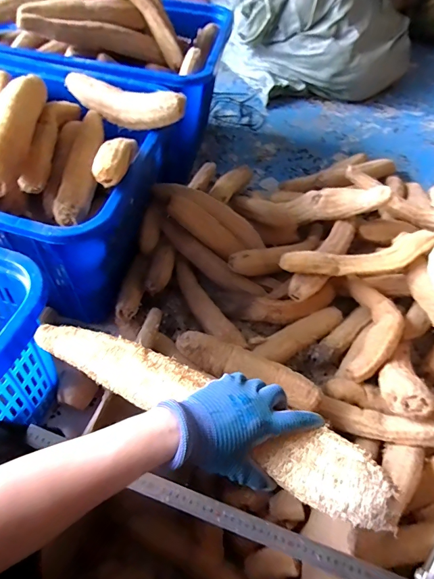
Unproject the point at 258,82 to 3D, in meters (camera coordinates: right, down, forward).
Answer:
(0.199, -0.999, 1.904)

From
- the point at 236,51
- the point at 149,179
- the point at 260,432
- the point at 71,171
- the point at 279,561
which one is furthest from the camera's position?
the point at 236,51

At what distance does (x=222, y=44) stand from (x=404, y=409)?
1.176 metres

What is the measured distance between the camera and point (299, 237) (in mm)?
1256

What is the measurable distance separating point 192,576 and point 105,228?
64.0cm

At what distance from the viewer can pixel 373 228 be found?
3.864ft

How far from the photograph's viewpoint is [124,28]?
47.32 inches

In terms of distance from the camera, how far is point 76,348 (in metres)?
0.498

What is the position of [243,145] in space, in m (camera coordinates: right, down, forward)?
(0.107, -0.599, 1.625)

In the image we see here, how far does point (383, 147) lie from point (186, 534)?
1.706 m

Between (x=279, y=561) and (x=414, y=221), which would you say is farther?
(x=414, y=221)

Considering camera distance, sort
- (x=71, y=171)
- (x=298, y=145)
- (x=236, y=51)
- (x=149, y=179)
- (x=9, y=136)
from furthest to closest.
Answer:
(x=236, y=51)
(x=298, y=145)
(x=149, y=179)
(x=71, y=171)
(x=9, y=136)

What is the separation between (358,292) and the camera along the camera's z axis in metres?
1.056

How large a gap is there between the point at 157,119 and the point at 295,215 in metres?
0.531

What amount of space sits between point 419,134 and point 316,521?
177.8 centimetres

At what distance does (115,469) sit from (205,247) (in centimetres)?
79.4

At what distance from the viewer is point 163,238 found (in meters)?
1.091

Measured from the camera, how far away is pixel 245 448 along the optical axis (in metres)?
0.356

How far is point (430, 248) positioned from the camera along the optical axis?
97.4 centimetres

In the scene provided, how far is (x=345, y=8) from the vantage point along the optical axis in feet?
5.590

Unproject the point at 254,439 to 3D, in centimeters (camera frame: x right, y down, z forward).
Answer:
(3.5, 14.3, 35.7)

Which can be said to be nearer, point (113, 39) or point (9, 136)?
point (9, 136)

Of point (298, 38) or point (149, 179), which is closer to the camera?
point (149, 179)
